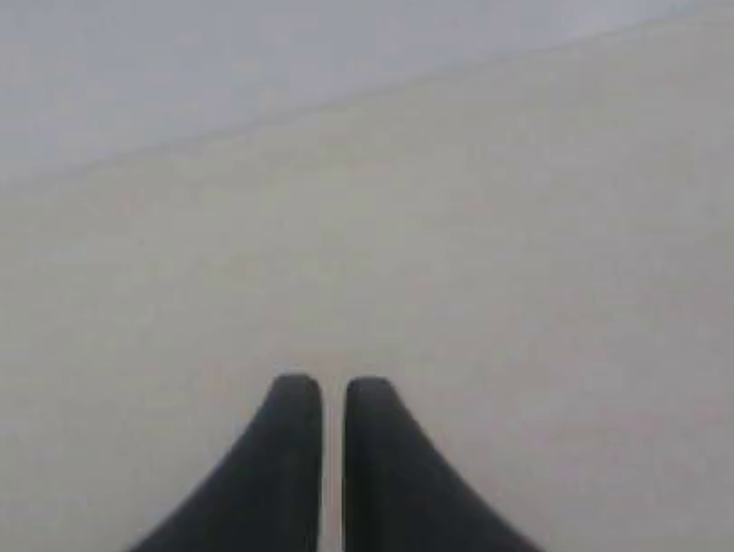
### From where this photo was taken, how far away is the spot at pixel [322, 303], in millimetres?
478 mm

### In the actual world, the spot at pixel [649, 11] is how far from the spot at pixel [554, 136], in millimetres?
136 mm

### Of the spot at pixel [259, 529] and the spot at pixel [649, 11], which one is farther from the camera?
The spot at pixel [649, 11]

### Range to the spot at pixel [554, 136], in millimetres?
553 mm

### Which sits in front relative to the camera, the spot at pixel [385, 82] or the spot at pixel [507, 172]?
The spot at pixel [507, 172]

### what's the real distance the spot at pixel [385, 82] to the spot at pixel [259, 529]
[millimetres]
580 mm

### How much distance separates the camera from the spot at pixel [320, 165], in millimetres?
610 mm

